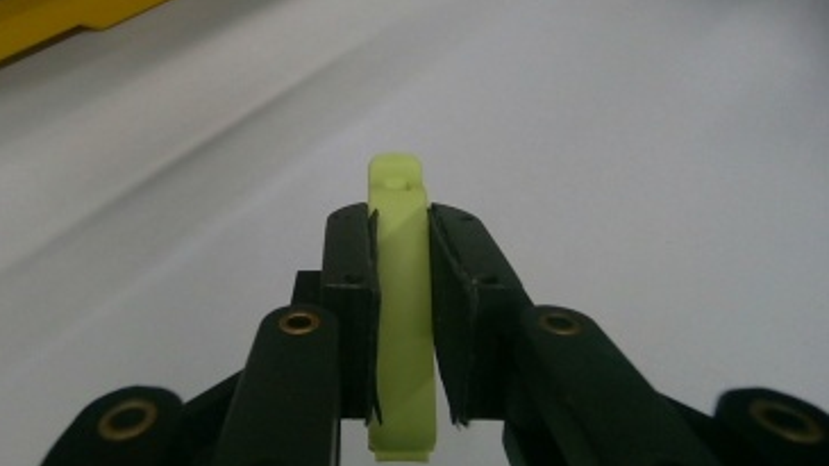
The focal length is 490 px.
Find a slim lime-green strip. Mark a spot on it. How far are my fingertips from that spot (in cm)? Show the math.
Where the fingertips would meet: at (390, 251), depth ≈ 11.4 cm
Slim lime-green strip: at (403, 435), depth ≈ 8.1 cm
Ahead = object depth - fingertip depth = 8.1 - 11.4 = -3.3 cm
Right of the fingertips ≈ -0.1 cm
Down from the fingertips ≈ 2.8 cm
Distance = √(ahead² + right² + down²) = √((-3.3)² + (-0.1)² + 2.8²) = 4.3 cm
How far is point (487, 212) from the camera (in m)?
0.206
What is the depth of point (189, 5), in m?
0.255
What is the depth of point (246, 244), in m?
0.191
